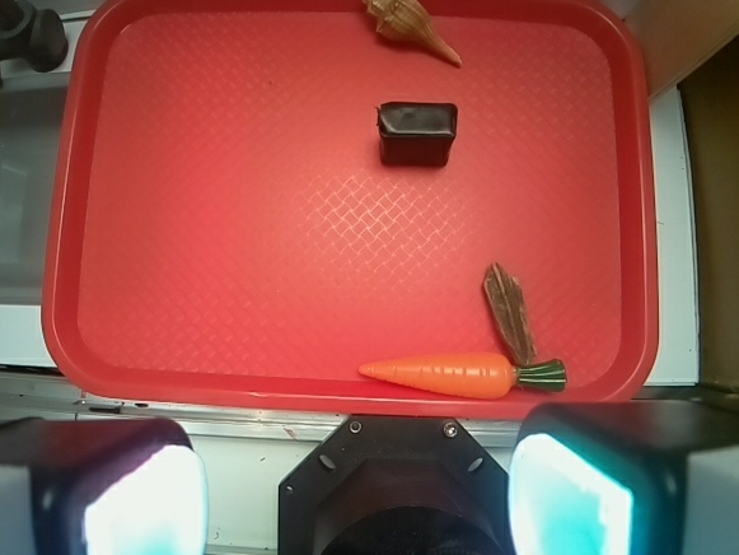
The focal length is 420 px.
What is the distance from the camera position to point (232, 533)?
0.279 metres

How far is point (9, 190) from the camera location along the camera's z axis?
0.314m

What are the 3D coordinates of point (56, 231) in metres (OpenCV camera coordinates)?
(-0.229, -0.035, 0.284)

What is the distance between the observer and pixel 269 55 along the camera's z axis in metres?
0.319

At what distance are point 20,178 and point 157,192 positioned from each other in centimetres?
13.3

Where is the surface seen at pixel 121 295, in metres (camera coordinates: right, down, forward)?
(-0.182, 0.013, 0.292)

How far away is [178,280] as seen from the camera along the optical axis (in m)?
0.296

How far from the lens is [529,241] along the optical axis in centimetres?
30.9

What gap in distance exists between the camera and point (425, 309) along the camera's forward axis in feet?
0.982

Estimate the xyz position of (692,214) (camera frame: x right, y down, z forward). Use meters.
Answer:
(0.250, -0.049, 0.321)

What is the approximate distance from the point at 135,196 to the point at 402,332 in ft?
0.729

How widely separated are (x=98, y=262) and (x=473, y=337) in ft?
0.915

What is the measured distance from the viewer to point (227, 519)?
280 millimetres

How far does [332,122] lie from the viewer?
12.39 inches

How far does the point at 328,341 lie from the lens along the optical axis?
0.294 m

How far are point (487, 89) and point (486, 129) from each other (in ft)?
0.105

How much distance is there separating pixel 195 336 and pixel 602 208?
0.313 meters

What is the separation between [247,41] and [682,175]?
0.353m
